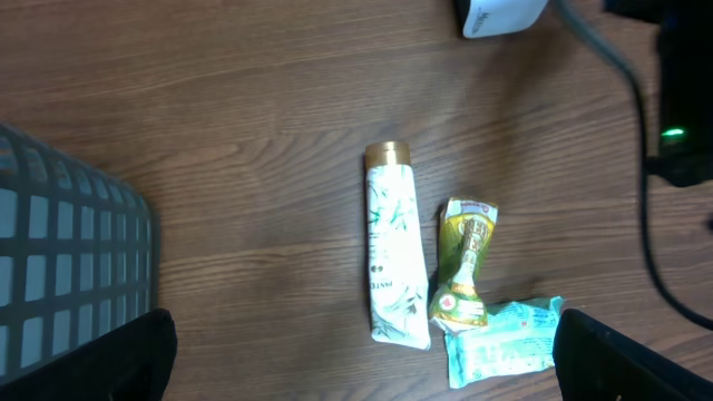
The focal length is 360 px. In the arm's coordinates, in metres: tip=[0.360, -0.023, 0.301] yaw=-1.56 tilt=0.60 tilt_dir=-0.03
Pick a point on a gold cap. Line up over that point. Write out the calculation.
Gold cap: pixel (384, 154)
Spot straight below the gripper: (348, 272)
Offset right in the image ≈ 0.036 m
Offset up in the image ≈ 0.123 m
Image right, in the arm's axes = (cos(yaw), sin(yaw)) = (cos(-1.56), sin(-1.56)) = (0.011, -1.000)
Image up, in the arm's axes = (-sin(yaw), cos(yaw)) = (1.000, 0.011)
Move = offset right × image right + offset up × image up = 0.036 × (0.011, -1.000) + 0.123 × (1.000, 0.011) = (0.123, -0.035) m
Target = tip + move = (0.360, -0.023) + (0.123, -0.035) = (0.483, -0.058) m
Distance to move = √(0.123² + (-0.035)²) = 0.128 m
Already lined up (within 0.02 m)? 0.128 ≥ 0.02, so no
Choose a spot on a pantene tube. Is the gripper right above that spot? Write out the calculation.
Pantene tube: pixel (397, 265)
Spot straight below the gripper: (348, 272)
Offset right in the image ≈ 0.048 m
Offset up in the image ≈ 0.009 m
Image right, in the arm's axes = (cos(yaw), sin(yaw)) = (cos(-1.56), sin(-1.56)) = (0.011, -1.000)
Image up, in the arm's axes = (-sin(yaw), cos(yaw)) = (1.000, 0.011)
Move = offset right × image right + offset up × image up = 0.048 × (0.011, -1.000) + 0.009 × (1.000, 0.011) = (0.010, -0.048) m
Target = tip + move = (0.360, -0.023) + (0.010, -0.048) = (0.370, -0.071) m
Distance to move = √(0.010² + (-0.048)²) = 0.049 m
Lined up (within 0.02 m)? 0.049 ≥ 0.02, so no
